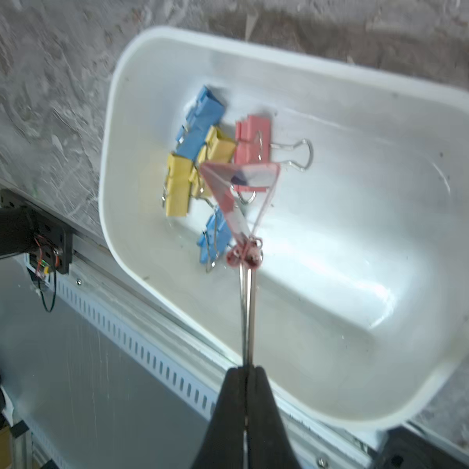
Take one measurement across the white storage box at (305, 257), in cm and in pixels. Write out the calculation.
Real size: about 16.5 cm
Opposite edges: (277, 391), (347, 64)
Size in the image = sqrt((347 - 277)^2 + (391 - 64)^2) = 334 px
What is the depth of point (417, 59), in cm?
15.3
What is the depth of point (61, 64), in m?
0.321
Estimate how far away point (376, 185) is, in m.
0.173
